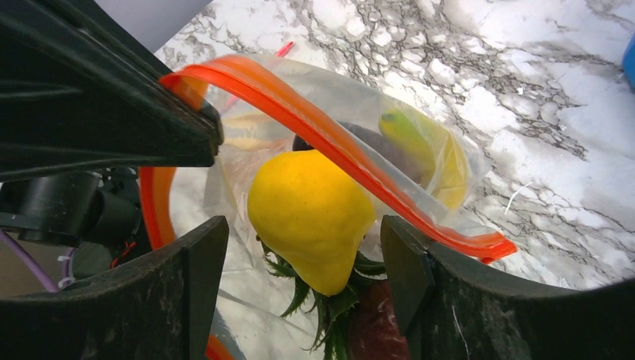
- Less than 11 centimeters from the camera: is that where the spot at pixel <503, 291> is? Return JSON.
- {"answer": true}
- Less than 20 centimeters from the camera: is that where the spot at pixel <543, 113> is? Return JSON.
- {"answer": false}
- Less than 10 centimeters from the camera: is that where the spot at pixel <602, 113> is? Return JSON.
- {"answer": false}
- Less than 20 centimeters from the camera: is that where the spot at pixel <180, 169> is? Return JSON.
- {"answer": false}
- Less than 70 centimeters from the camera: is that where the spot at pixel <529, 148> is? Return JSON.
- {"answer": true}
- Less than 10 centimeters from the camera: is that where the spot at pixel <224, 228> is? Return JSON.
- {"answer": false}
